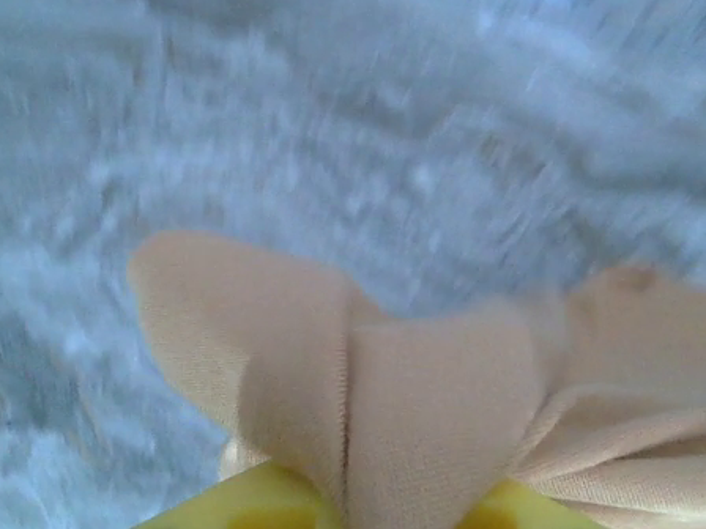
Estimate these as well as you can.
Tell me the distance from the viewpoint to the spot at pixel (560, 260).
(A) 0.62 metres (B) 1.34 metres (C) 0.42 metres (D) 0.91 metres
C
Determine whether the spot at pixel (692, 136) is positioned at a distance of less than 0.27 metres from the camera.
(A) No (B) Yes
A
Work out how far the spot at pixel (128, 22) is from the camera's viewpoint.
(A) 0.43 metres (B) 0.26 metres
A
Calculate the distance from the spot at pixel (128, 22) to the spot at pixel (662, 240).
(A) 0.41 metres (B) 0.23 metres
A
